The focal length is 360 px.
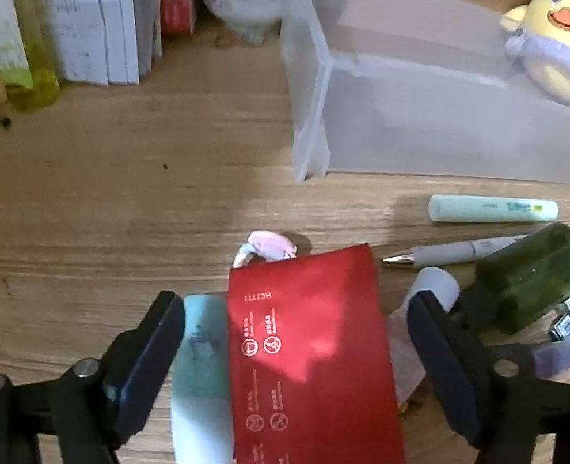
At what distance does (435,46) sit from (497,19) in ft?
0.241

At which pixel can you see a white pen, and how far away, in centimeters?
(452, 252), 17.3 centimeters

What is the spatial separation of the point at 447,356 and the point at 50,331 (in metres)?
0.160

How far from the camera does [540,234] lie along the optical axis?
0.469 ft

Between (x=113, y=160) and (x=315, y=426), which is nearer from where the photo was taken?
(x=315, y=426)

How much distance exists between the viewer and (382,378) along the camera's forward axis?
0.102 m

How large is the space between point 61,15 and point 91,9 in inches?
1.07

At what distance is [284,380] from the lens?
10.8 centimetres

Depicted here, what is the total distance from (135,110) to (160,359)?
0.622 ft

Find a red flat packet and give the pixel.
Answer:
(314, 407)

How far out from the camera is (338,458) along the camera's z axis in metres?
0.093

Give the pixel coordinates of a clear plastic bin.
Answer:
(440, 113)

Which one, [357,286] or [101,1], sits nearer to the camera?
[357,286]

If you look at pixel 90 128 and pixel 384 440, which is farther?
pixel 90 128

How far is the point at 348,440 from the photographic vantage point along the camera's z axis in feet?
0.312

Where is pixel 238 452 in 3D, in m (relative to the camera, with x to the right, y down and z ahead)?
(-0.016, 0.073, 0.100)

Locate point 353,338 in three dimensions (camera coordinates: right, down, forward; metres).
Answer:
(0.022, 0.035, 0.111)

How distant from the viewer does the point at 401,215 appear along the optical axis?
194 mm

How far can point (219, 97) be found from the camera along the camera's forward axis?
0.764 feet

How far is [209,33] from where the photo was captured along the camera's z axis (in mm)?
281
